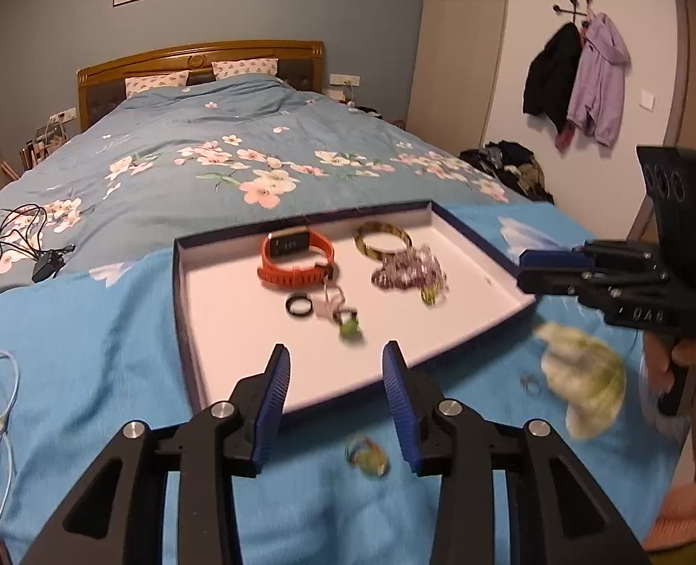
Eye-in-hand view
Which is the far one, the surface at [459, 261] or the surface at [345, 101]? Answer: The surface at [345, 101] is the farther one.
The surface at [427, 281] vs the surface at [439, 229], which is nearer the lens? Answer: Going with the surface at [427, 281].
Does the surface at [298, 50] appear closer to the camera than the surface at [357, 413] in this picture? (yes/no) Answer: No.
Could you work out the distance between the surface at [345, 101] and the surface at [427, 281], in cm? Answer: That's roughly 230.7 centimetres.
What distance is the surface at [454, 318] from the camera at, in cm? Answer: Close to 25.1 centimetres.
